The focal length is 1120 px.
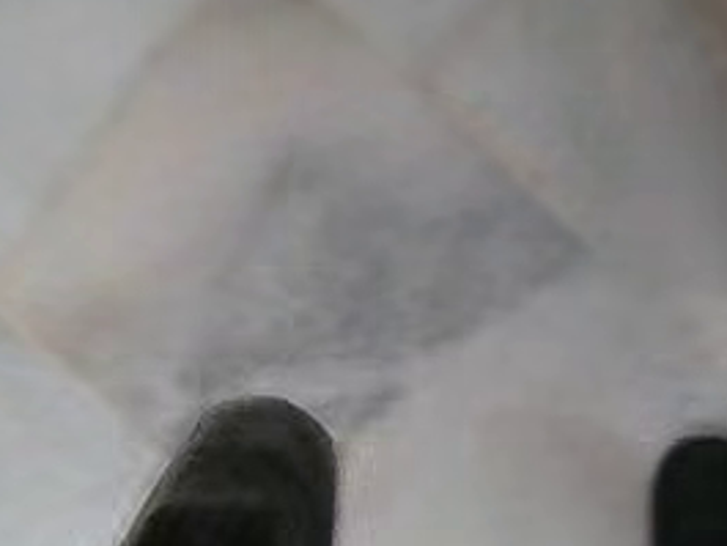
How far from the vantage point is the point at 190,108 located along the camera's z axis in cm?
64.2

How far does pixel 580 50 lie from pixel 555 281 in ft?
0.420

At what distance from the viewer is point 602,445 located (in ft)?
2.004

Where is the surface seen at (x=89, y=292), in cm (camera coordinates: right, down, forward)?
(-15.2, 1.2, 64.3)

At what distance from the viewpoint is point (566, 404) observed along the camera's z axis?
2.014ft

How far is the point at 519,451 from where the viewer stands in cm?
61.4

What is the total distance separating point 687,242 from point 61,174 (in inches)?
13.80

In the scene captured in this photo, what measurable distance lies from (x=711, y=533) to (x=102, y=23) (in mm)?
445

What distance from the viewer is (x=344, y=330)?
0.627 meters

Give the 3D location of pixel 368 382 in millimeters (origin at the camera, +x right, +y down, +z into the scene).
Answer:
(4, 62, 624)

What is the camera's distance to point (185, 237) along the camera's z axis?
0.638 meters

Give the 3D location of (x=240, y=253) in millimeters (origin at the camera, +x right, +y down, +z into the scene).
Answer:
(-68, -9, 635)

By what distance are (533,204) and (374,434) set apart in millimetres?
156

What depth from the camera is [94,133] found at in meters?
0.647

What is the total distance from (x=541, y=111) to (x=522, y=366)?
0.142 metres

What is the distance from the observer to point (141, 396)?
25.05 inches

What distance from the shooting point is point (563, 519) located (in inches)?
24.01

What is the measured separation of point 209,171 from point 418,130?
0.386 ft
